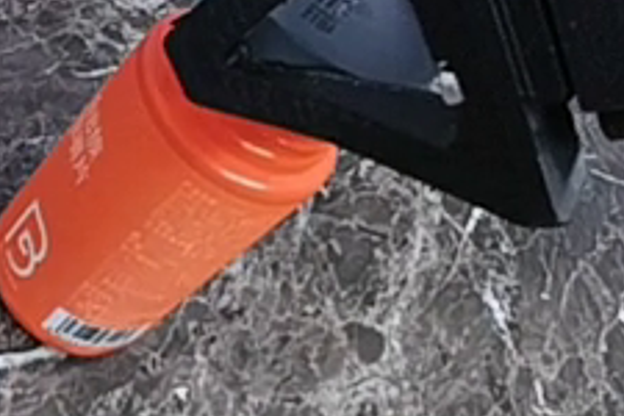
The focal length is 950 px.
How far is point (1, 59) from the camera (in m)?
0.283
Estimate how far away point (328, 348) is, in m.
0.314
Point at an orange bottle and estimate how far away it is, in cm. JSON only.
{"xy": [162, 187], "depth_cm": 19.8}
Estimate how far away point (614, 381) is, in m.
0.412
